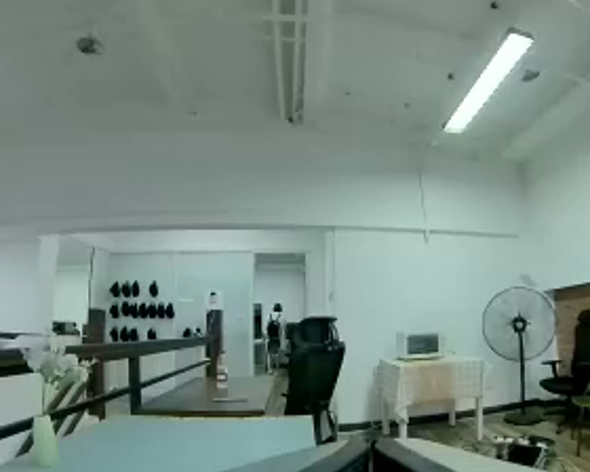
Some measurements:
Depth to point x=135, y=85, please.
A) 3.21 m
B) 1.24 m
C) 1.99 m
A
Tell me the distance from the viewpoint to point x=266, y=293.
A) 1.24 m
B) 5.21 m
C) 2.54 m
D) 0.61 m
B
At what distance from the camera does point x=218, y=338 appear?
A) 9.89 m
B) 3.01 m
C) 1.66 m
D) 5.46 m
B
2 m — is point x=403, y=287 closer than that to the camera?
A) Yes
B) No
B
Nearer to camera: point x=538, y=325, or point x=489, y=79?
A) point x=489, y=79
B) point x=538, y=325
A
